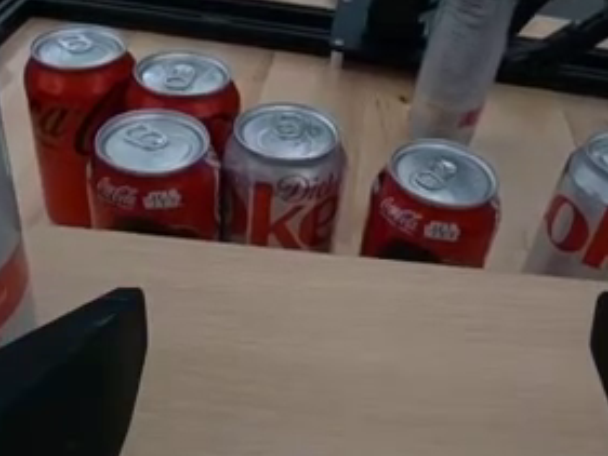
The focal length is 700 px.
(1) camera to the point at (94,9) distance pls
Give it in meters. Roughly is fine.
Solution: Estimated at 0.69 meters.
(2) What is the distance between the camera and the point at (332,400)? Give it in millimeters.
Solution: Depth: 205 millimeters.
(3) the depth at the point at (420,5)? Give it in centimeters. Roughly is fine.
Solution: The point at (420,5) sits about 65 centimeters away.
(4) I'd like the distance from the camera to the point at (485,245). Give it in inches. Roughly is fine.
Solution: 13 inches, roughly.
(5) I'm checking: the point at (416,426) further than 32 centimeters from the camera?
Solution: nope
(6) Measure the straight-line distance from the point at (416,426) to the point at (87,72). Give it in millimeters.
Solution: They're about 279 millimeters apart.
